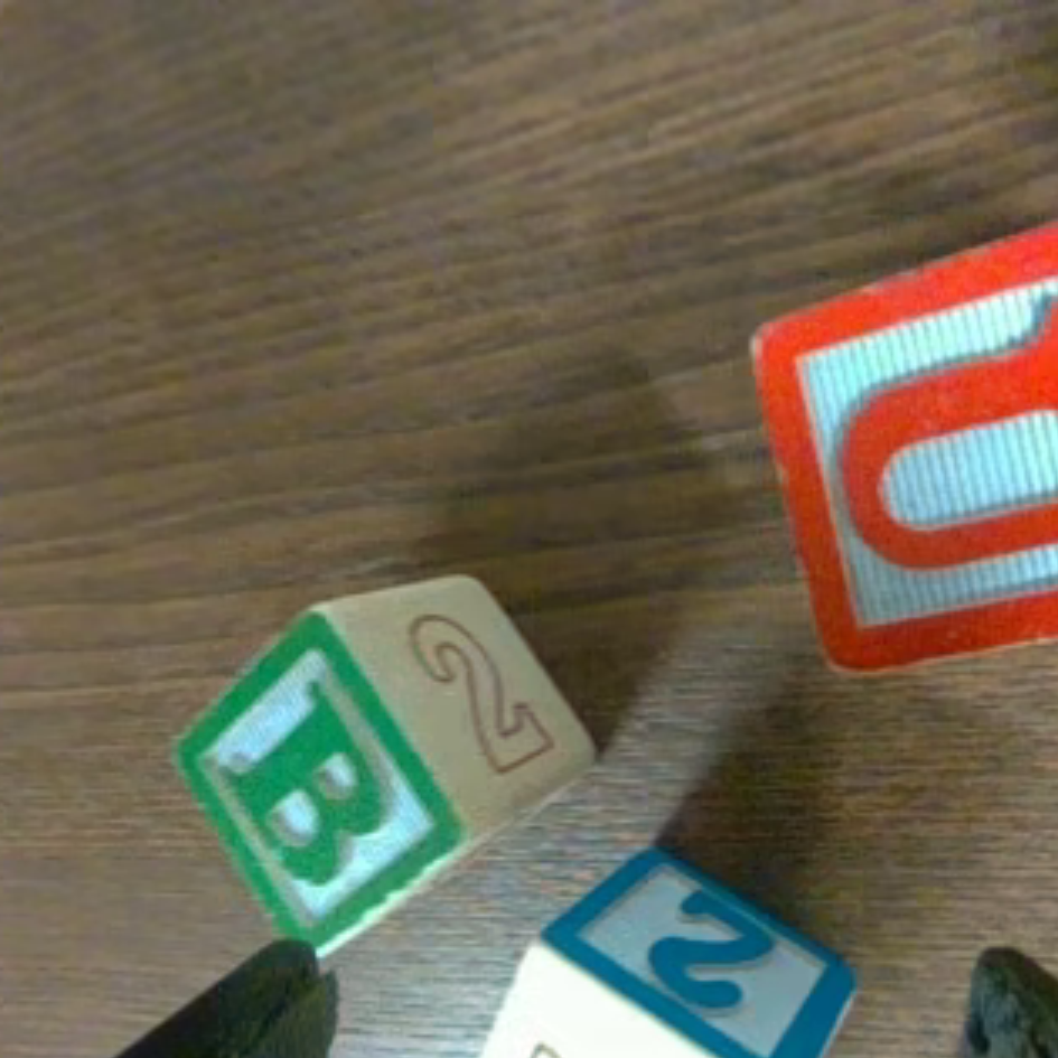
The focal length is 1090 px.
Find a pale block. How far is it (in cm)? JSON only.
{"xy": [673, 1009], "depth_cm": 10.6}
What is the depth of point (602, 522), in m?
0.133
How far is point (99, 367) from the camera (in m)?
0.164
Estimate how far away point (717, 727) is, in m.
0.130
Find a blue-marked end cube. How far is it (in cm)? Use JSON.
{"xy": [673, 942], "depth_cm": 11.6}
